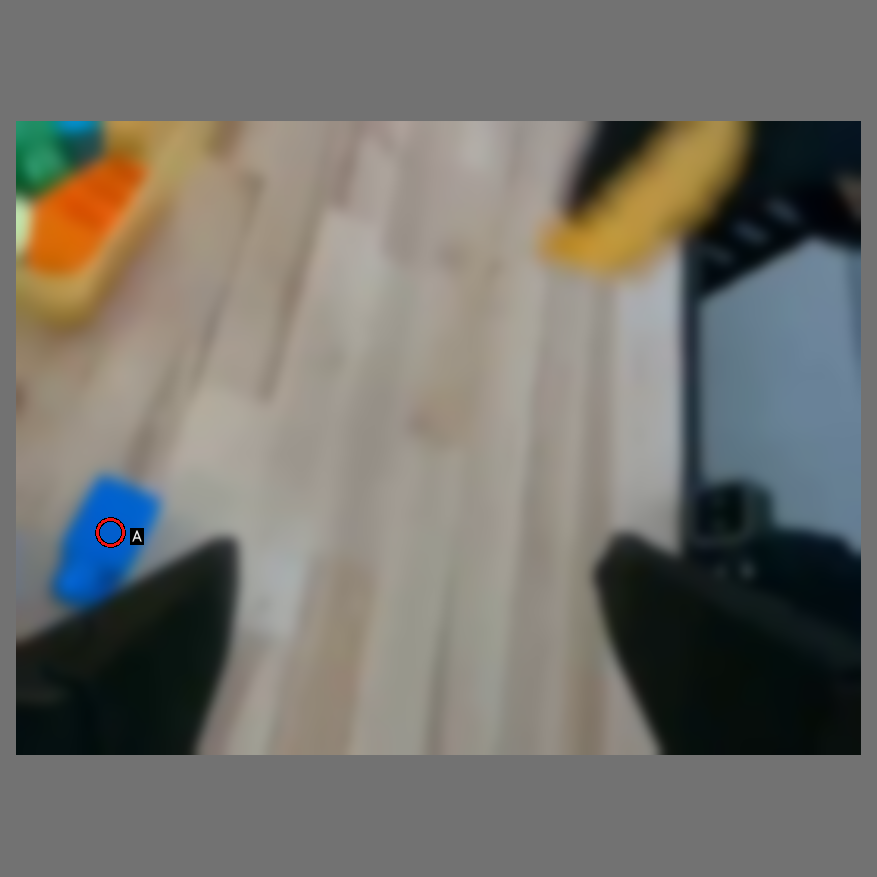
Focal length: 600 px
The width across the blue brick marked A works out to 32 mm.
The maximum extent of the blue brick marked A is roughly 60 mm.
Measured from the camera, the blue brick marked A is 275 mm away.
